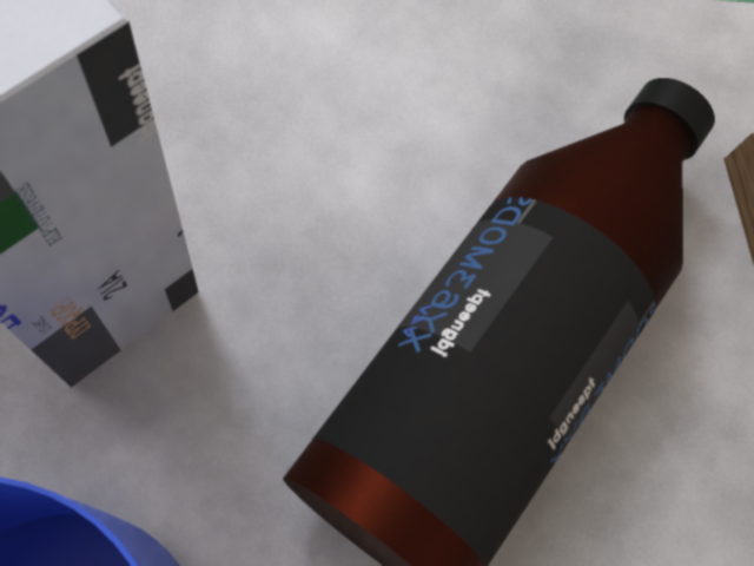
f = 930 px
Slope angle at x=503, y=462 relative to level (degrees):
30 deg
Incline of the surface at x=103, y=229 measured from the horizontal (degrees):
90 deg
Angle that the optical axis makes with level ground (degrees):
72 deg
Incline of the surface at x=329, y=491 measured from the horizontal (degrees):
36 deg
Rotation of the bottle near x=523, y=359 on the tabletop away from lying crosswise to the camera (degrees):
54 deg
